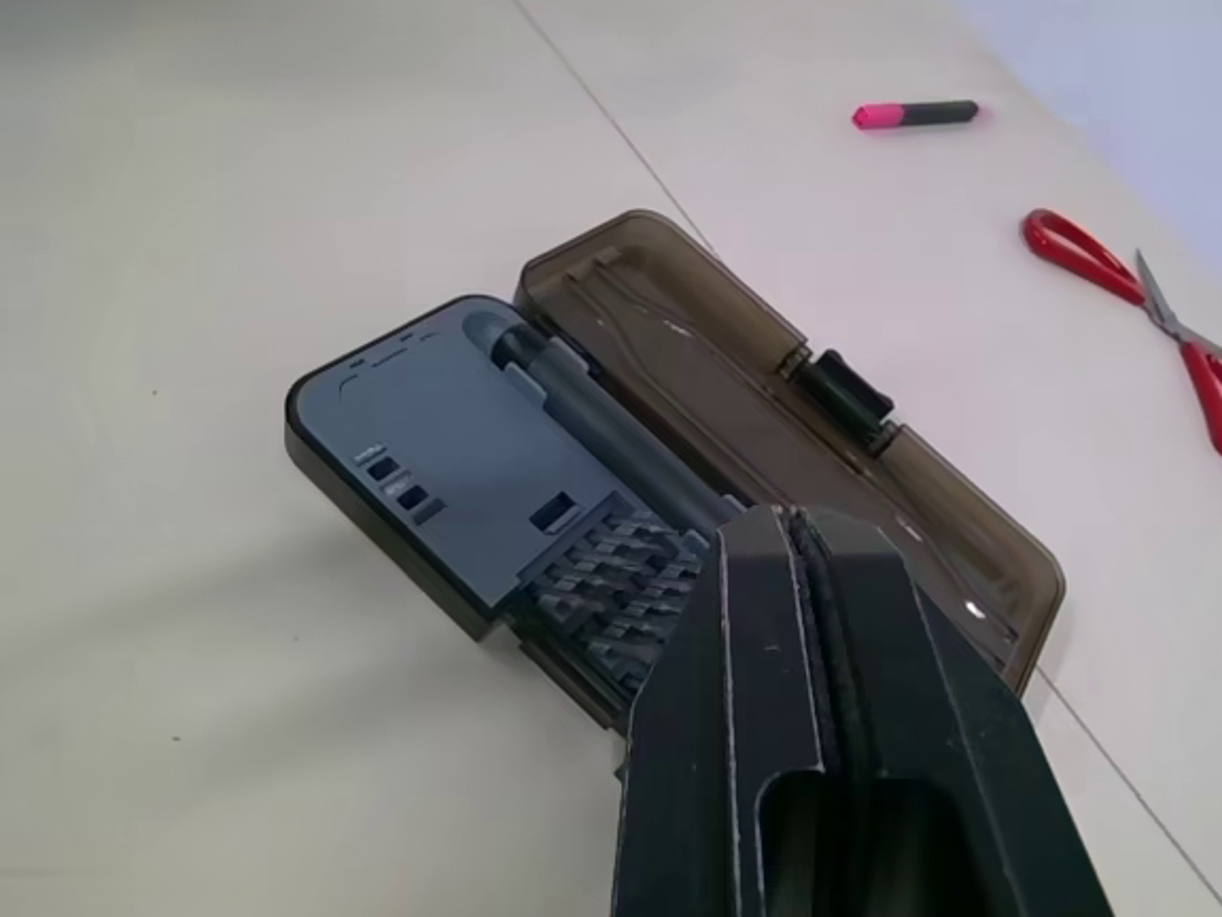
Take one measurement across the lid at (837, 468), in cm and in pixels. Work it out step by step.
Physical size ≈ 20.6 cm
Endpoints: (559, 249), (1045, 633)
Size in pixels = √((1045 - 559)² + (633 - 249)²) = 619 px
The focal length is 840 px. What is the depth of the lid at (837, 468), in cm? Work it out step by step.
Distance from the camera = focal length · physical size / size in pixels = 840 · 20.6 / 619 = 28.0 cm
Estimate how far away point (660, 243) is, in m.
0.312
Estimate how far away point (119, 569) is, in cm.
18.2
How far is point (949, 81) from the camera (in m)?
0.557
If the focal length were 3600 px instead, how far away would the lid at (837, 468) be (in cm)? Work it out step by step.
Distance from the camera = focal length · physical size / size in pixels = 3600 · 20.6 / 619 = 119.8 cm
